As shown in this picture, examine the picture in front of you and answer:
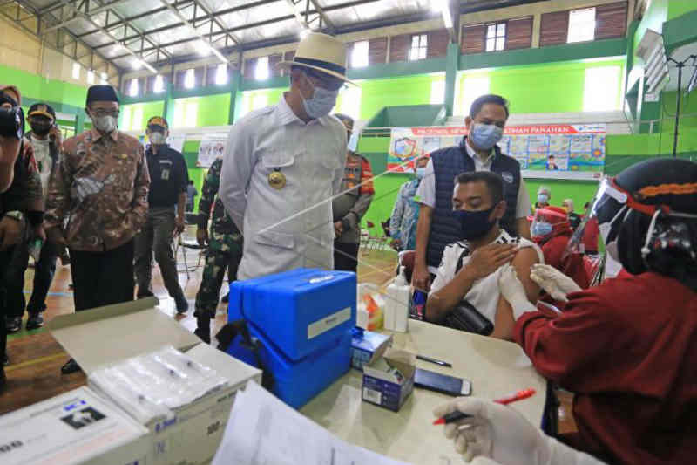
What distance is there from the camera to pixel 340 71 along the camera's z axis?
149 cm

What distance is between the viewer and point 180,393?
0.57 metres

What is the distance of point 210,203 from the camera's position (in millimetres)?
2793

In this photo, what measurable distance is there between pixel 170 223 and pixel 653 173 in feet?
10.8

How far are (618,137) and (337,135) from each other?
802 cm

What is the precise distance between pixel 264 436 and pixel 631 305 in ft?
2.30

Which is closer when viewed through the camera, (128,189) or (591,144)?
(128,189)

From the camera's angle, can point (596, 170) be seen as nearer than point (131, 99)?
Yes

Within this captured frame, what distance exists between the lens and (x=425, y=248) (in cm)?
209

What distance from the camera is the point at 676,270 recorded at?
73 cm

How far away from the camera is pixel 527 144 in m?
8.14

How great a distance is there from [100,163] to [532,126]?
26.4 feet

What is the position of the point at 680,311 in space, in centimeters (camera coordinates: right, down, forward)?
(61, 14, 71)

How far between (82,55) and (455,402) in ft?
72.3

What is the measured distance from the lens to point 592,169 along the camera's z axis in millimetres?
7770

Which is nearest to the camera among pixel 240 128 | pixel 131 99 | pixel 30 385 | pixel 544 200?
pixel 240 128

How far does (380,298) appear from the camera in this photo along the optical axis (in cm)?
141

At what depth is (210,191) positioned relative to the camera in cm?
270

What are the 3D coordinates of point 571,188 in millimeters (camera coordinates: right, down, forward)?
(4713, -919, 8102)

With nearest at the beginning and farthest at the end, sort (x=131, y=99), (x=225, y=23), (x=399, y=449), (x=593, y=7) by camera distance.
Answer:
(x=399, y=449) → (x=593, y=7) → (x=225, y=23) → (x=131, y=99)

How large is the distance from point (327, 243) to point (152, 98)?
61.3 ft

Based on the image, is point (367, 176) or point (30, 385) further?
point (367, 176)

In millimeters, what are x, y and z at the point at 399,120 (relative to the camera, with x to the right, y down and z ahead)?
(1510, -3305, 11383)
